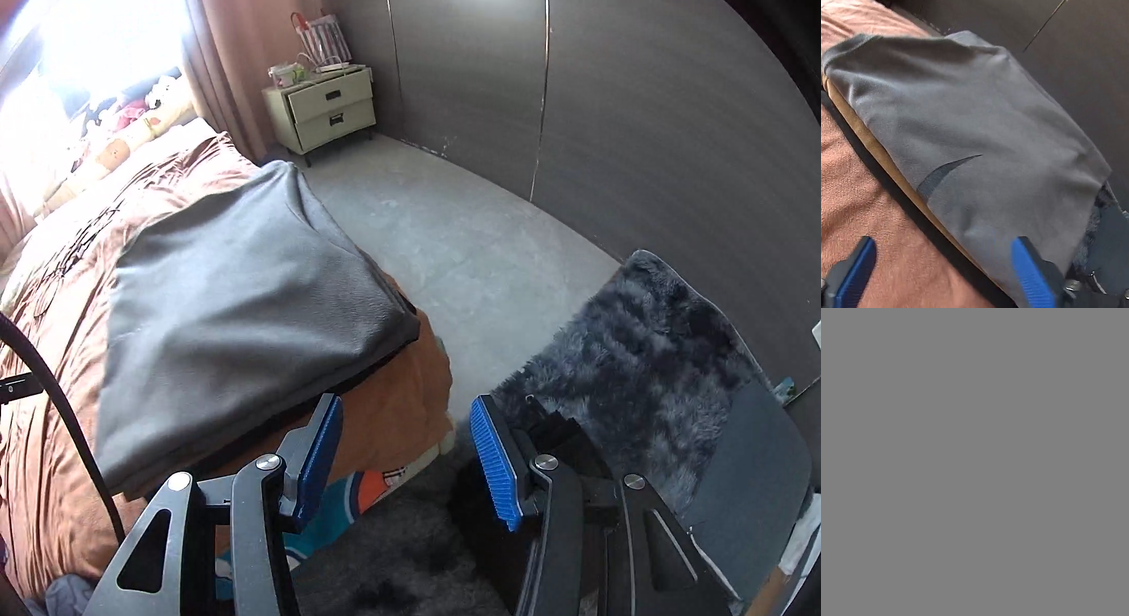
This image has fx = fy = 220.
For this image, determine the depth of point (893, 41). Measure in centimeters.
25.0 centimetres

For this image, determine the depth of the folded grey garment at (963, 131). Measure in centimeters.
23.4 centimetres

For this image, determine the depth of point (878, 45). Measure in centimeters.
23.7 centimetres

For this image, determine the depth of point (845, 208). Measure in centimeters.
19.1 centimetres

For this image, determine the depth of point (1068, 132). Measure in centimeters.
31.5 centimetres

For this image, determine the depth of point (1123, 182). Measure in centimeters.
111.1 centimetres

Does point (901, 180) appear closer to the camera than point (1081, 182) in this picture? (yes/no)
yes

